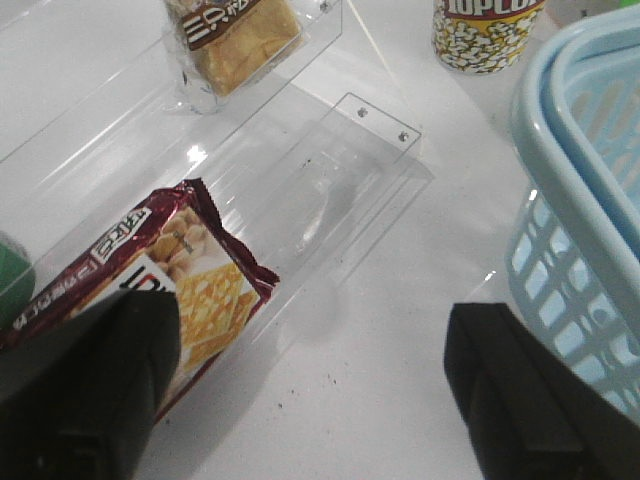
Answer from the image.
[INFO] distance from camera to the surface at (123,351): 8.7 cm
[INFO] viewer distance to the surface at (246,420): 33.7 cm
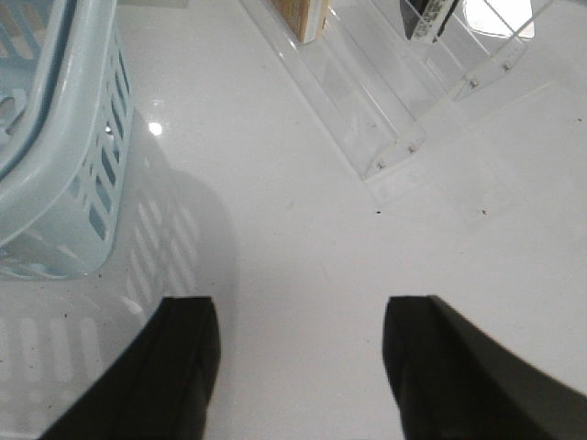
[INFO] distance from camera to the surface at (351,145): 38.7 cm
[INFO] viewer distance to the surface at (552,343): 33.7 cm
